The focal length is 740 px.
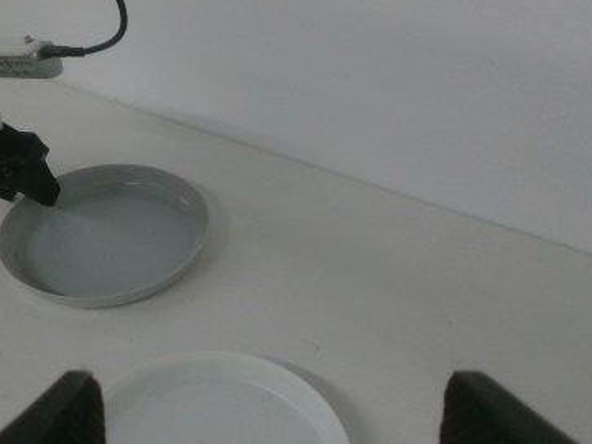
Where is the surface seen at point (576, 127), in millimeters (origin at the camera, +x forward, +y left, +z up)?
(616, -222, 75)

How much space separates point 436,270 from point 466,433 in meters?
0.537

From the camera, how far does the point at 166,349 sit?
22.16 inches

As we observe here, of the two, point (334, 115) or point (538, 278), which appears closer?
point (538, 278)

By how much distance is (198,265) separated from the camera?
632 mm

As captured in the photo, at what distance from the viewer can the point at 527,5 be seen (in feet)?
1.902

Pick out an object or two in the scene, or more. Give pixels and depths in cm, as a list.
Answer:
- grey-blue bowl [104,235]: 64.4 cm
- white bowl [221,436]: 51.0 cm

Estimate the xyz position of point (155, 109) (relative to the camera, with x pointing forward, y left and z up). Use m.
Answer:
(0.843, 0.161, 0.129)

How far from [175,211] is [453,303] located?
0.835 ft

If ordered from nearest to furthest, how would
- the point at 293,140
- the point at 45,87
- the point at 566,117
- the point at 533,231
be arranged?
1. the point at 566,117
2. the point at 533,231
3. the point at 293,140
4. the point at 45,87

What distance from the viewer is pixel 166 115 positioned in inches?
32.90

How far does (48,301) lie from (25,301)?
19mm

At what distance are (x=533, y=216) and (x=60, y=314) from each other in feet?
1.372

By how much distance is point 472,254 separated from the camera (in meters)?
0.652

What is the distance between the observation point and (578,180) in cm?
64.2

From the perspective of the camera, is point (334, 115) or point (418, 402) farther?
point (334, 115)

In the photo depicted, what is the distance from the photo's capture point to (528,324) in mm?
595

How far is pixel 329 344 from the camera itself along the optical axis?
1.886 feet
